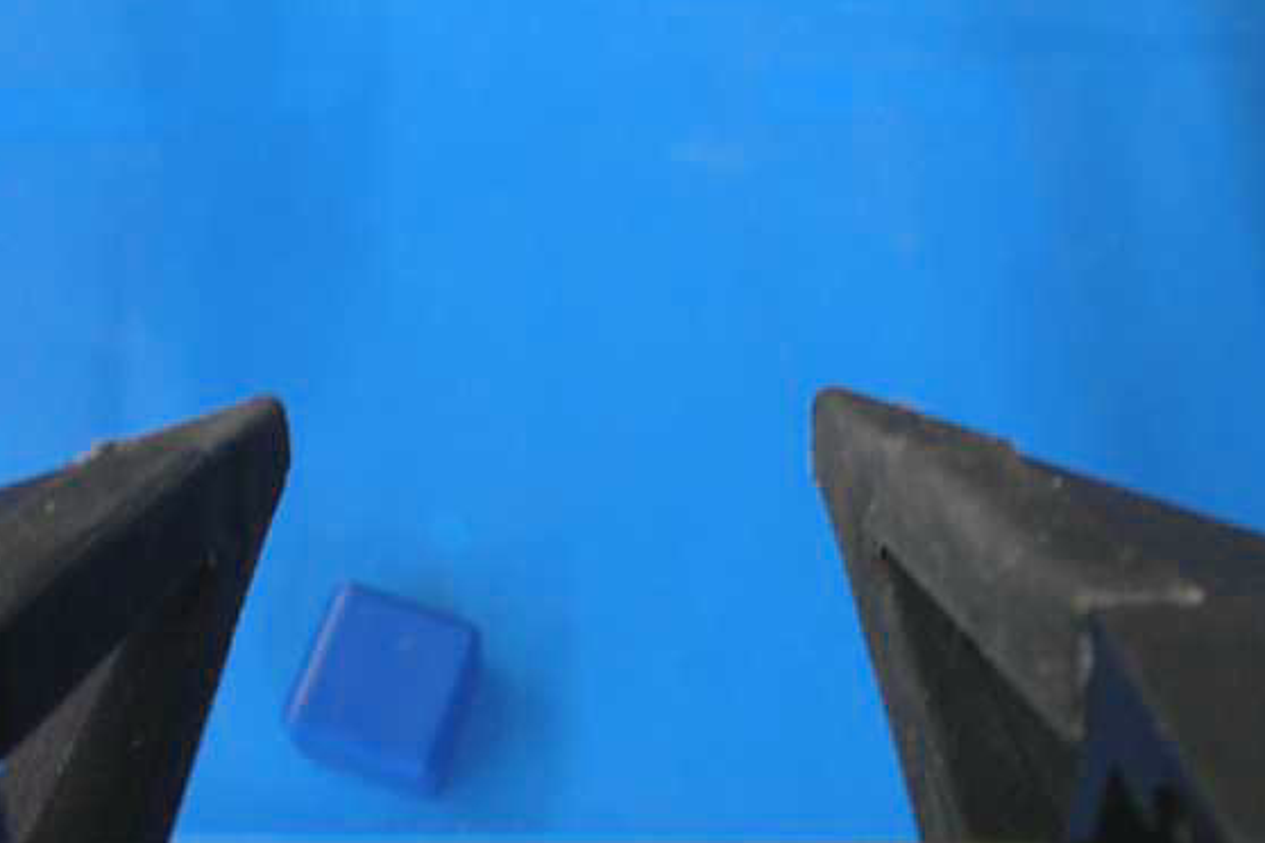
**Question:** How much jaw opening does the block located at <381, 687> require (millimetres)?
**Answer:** Around 47 mm, I'd say.

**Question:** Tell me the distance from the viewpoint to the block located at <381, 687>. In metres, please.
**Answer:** 0.371 m, roughly.

